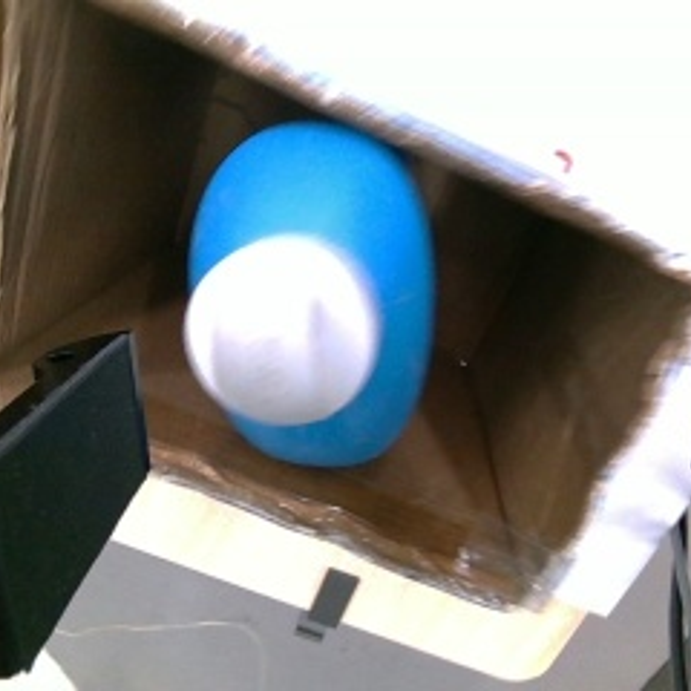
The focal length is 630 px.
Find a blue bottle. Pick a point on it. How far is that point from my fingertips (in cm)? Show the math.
Where the fingertips would meet: pixel (422, 381), depth ≈ 11.2 cm
Blue bottle: pixel (309, 321), depth ≈ 9.9 cm
Ahead = object depth - fingertip depth = 9.9 - 11.2 = -1.3 cm
Right of the fingertips ≈ -1.9 cm
Down from the fingertips ≈ -1.0 cm
Distance = √(ahead² + right² + down²) = √((-1.3)² + (-1.9)² + (-1.0)²) = 2.5 cm
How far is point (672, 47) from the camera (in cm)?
26.1
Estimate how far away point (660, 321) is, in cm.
14.8
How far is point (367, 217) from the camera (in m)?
0.12
